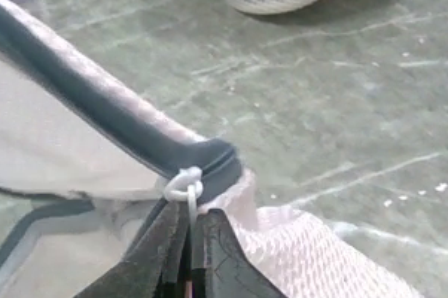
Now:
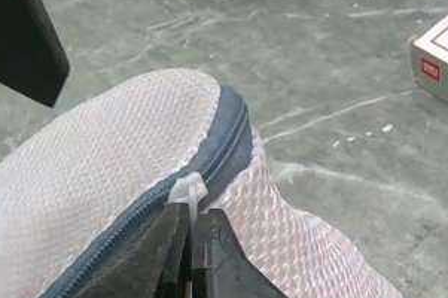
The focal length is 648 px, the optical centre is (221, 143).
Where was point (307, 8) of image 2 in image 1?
[355, 56]
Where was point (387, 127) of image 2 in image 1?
[441, 186]
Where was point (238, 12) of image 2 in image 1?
[284, 59]
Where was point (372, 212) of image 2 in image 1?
[428, 278]
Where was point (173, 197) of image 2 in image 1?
moved
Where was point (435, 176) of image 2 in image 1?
out of view
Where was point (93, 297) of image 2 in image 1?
on the gripper
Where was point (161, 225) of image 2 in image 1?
on the gripper
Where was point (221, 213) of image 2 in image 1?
on the gripper
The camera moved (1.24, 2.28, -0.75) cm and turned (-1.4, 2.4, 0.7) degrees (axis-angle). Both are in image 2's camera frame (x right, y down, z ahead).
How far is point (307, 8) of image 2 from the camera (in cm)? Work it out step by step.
Match in image 1: (355, 56)
Lens distortion: small
Without the rotation = (355, 56) rotated by (1.4, -2.4, -0.7) degrees = (326, 39)
Shift in y = 39 − 8 = 31 px
Pixels from centre = 39 − 143 = -104 px
Depth = (focal length × move down − pixels from centre × move ahead) / shift = (648 × 2.28 − (-104) × (-0.75)) / 31 = (1477.44 − 78) / 31 = 1399.44 / 31 = 45.1 cm
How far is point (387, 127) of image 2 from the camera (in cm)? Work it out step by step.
Match in image 1: (441, 186)
Lens distortion: small
Without the rotation = (441, 186) rotated by (1.4, -2.4, -0.7) degrees = (411, 167)
Shift in y = 167 − 127 = 40 px
Pixels from centre = 167 − 143 = 24 px
Depth = (focal length × move down − pixels from centre × move ahead) / shift = (648 × 2.28 − 24 × (-0.75)) / 40 = (1477.44 − (-18)) / 40 = 1495.44 / 40 = 37.4 cm
